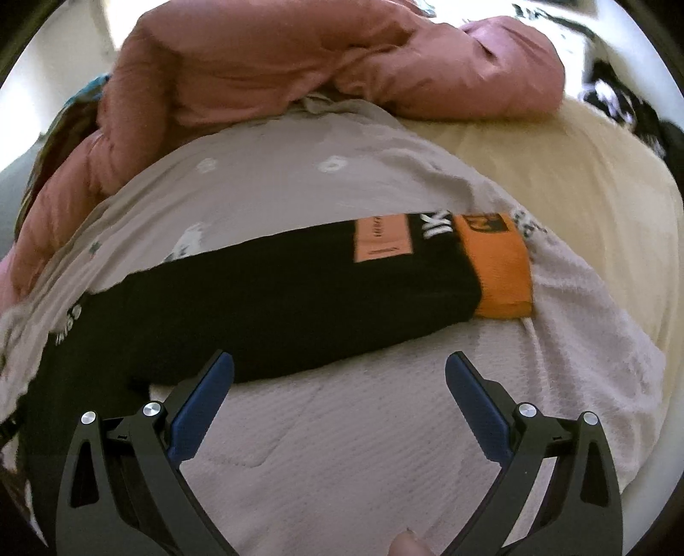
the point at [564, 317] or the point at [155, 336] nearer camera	point at [564, 317]
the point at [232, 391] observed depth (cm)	15.0
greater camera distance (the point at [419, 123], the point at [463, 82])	point at [419, 123]
